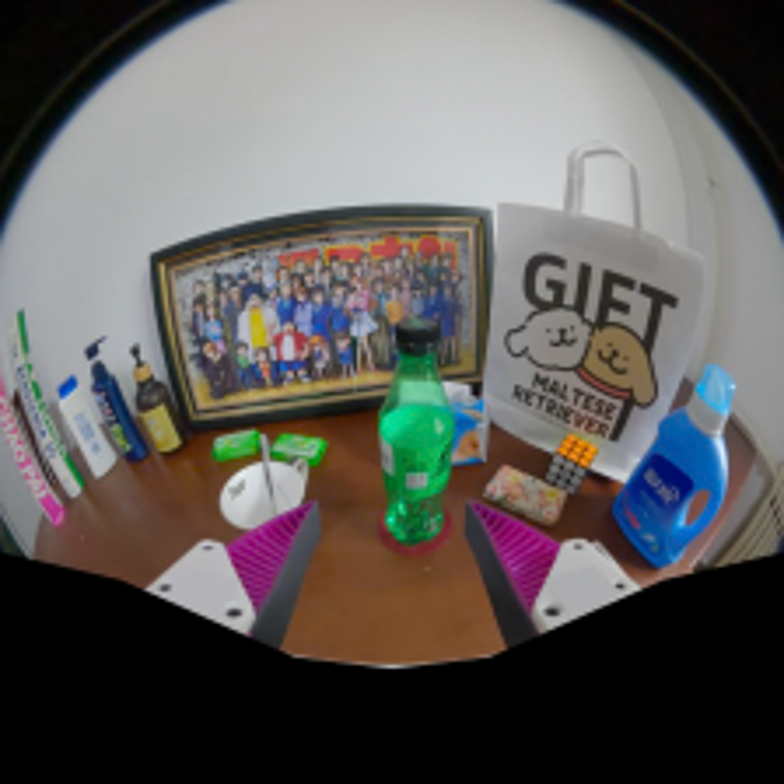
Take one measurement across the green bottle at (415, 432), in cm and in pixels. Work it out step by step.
True size ≈ 5.8 cm
Opposite edges: (379, 432), (453, 432)
Size in pixels = 453 - 379 = 74 px
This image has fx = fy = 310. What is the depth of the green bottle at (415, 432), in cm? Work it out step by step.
Depth = focal length · true size / size in pixels = 310 · 5.8 / 74 = 24.3 cm
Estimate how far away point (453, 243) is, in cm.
49.6
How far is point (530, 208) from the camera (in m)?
0.32
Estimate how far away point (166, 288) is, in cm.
40.1
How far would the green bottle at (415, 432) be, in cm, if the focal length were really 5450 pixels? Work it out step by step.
Depth = focal length · true size / size in pixels = 5450 · 5.8 / 74 = 427.2 cm
